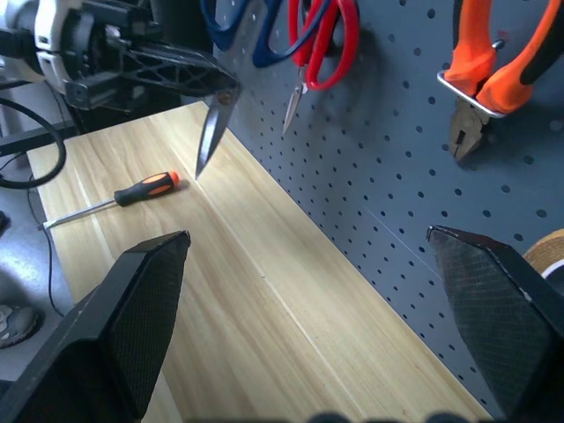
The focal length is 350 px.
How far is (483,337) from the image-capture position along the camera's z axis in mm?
78

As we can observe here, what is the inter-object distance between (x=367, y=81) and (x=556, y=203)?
0.16 meters

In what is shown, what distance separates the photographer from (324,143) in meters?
0.37

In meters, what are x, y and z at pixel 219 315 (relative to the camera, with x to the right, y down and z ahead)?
(-0.059, 0.110, 0.358)

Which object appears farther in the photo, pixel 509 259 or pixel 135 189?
pixel 135 189

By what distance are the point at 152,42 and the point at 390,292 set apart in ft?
1.07

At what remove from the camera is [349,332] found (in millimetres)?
359

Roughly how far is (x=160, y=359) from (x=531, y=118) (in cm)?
23.0

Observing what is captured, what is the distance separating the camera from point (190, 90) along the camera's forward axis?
234 millimetres

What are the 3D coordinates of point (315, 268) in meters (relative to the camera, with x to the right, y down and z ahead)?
(0.044, 0.069, 0.409)

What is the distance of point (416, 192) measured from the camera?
11.62 inches

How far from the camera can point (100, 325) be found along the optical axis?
0.06 m

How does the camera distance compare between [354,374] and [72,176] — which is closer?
[354,374]

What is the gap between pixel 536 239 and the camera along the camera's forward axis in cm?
22.8

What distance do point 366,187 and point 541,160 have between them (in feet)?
0.52

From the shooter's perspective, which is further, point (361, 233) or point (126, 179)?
point (126, 179)

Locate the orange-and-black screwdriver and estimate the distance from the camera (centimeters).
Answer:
(132, 191), 46.1 centimeters

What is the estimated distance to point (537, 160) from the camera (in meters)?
0.21
